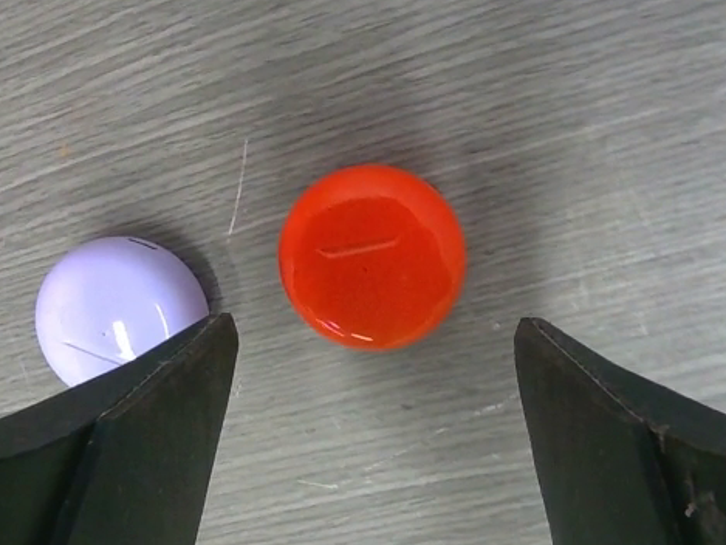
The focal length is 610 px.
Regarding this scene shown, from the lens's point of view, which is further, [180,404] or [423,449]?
[423,449]

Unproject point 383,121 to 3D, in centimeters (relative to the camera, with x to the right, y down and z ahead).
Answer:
(0.6, -4.1, 16.5)

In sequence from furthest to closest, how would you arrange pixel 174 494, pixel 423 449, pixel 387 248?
pixel 423 449 > pixel 387 248 > pixel 174 494

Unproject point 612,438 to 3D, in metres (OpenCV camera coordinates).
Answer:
(0.036, 0.024, 0.086)

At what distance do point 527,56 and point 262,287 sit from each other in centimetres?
9.8

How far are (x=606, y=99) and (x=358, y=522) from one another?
0.147 meters

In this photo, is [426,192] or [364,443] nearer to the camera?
[426,192]

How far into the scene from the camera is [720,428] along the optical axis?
7.7 centimetres

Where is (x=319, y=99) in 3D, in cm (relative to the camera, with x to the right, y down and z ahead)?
(-1.2, -4.7, 16.6)

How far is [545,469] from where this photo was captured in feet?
0.404

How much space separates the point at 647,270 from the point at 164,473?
131 millimetres

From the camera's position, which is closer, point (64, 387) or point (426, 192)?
point (426, 192)

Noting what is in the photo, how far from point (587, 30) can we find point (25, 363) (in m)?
0.196

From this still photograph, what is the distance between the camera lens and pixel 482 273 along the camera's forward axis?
0.561 ft

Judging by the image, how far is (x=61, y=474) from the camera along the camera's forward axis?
0.244 feet

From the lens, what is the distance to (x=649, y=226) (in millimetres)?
161

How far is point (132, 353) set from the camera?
17.0 cm

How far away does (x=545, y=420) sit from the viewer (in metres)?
0.122

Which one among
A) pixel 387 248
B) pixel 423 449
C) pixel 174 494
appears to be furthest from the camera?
pixel 423 449

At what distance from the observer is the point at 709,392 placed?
0.170m

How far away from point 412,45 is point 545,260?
69 mm

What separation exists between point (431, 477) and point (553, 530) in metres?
0.073

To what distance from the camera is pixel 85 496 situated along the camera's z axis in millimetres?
80
